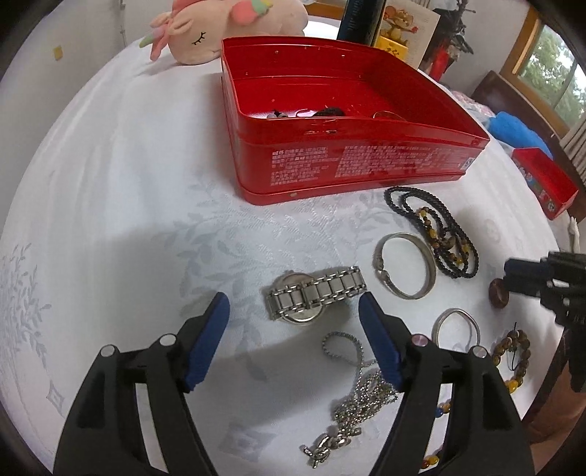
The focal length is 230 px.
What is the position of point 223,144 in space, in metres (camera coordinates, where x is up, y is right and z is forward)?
(0.084, -0.061, 0.176)

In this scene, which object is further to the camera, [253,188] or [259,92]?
[259,92]

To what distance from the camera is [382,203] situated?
167mm

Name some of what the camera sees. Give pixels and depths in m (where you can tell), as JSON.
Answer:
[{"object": "silver watch", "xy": [314, 297], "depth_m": 0.119}, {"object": "pink plush unicorn", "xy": [227, 26]}, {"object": "silver chain", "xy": [365, 400]}, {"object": "silver cuff", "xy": [404, 271], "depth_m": 0.142}, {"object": "red tin", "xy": [351, 146], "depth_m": 0.123}, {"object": "smaller red box", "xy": [545, 182]}]

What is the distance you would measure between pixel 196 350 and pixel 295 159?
0.107 m

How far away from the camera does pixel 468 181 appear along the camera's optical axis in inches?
8.20

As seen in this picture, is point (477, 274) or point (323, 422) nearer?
point (323, 422)

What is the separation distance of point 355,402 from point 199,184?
0.178 metres

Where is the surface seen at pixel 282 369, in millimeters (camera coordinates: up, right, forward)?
(-69, -6, 107)

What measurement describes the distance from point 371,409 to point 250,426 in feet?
0.227

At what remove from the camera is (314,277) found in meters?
0.132

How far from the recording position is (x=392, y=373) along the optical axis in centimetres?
6.6

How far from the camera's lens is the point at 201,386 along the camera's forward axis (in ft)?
0.314

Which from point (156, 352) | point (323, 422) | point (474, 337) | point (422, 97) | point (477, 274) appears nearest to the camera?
point (156, 352)

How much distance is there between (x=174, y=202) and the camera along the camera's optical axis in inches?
5.69

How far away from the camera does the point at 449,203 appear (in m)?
0.182

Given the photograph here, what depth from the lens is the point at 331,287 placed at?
0.122m

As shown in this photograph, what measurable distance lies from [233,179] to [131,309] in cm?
11.6
